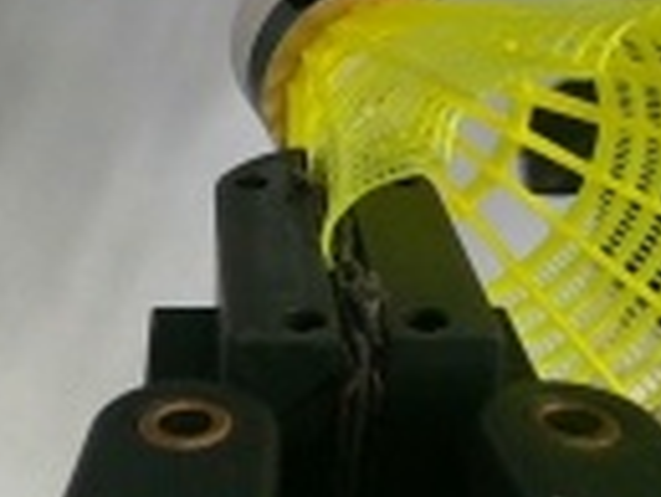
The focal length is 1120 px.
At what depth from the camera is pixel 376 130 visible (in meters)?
0.104

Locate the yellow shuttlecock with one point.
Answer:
(632, 197)

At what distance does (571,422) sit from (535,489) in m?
0.010

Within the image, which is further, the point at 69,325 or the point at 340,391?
the point at 69,325

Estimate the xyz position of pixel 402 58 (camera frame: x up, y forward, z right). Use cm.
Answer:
(1.8, 10.4, 0.6)

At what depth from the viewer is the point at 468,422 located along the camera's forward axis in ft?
0.276

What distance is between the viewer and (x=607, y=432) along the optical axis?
0.257 ft

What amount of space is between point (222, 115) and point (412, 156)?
0.511 feet

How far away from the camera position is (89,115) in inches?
9.24

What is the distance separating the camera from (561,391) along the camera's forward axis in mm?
81

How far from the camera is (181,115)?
0.249m

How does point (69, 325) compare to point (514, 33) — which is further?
point (69, 325)

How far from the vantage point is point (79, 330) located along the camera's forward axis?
0.219 m

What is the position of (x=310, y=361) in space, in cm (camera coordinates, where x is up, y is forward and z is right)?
(-0.8, 8.3, -0.2)

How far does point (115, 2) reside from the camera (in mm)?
248

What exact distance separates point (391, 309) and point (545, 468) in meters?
0.019

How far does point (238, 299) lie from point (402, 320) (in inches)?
0.51
